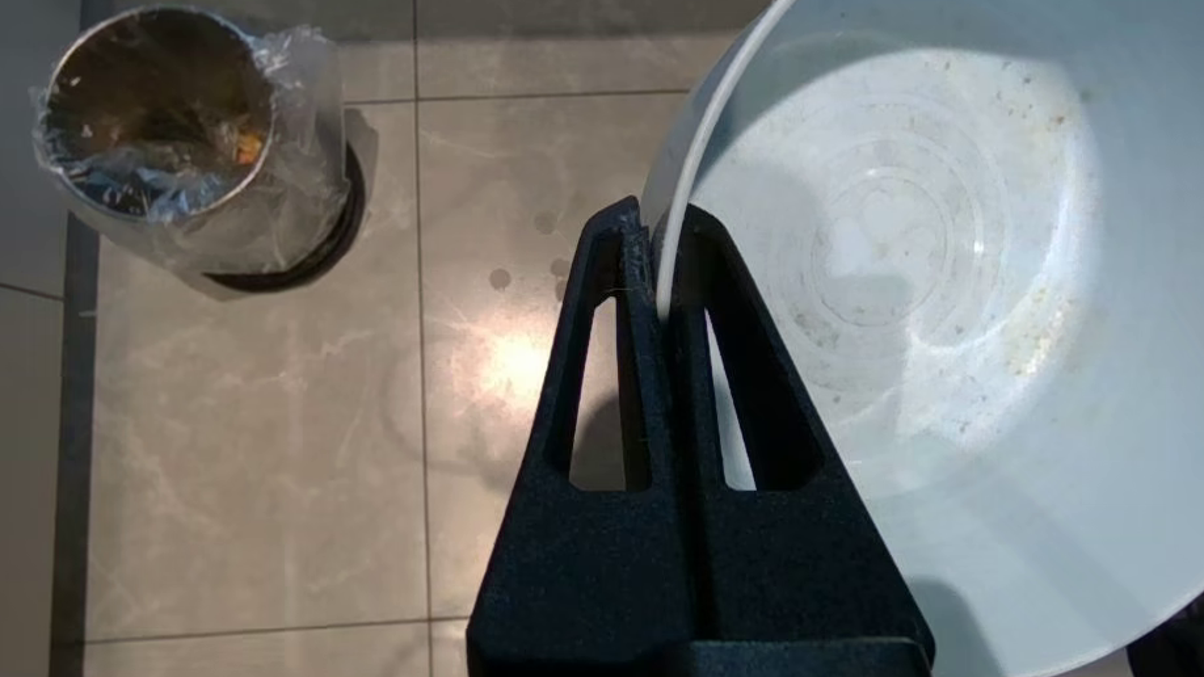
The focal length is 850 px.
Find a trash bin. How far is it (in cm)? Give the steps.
Location: (160, 122)
Edge pixels: (191, 274), (197, 9)
Apparent span = sqrt((197 - 191)^2 + (274 - 9)^2) = 265 px
Physical span: about 23.8 cm
Depth = focal length * physical span / apparent span = 850 * 23.8 / 265 = 76.3 cm
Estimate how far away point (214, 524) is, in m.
0.933
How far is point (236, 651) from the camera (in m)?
0.916
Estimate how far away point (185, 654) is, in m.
0.912
